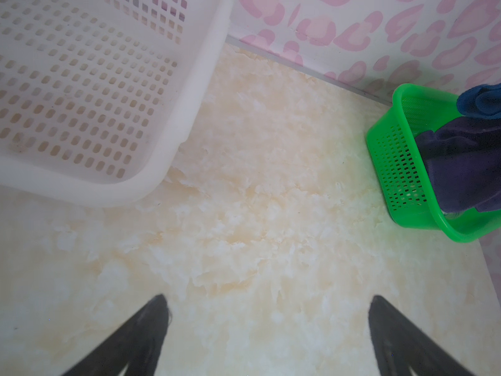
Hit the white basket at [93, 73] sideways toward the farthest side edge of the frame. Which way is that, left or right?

right

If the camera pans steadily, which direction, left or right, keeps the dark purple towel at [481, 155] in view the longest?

right

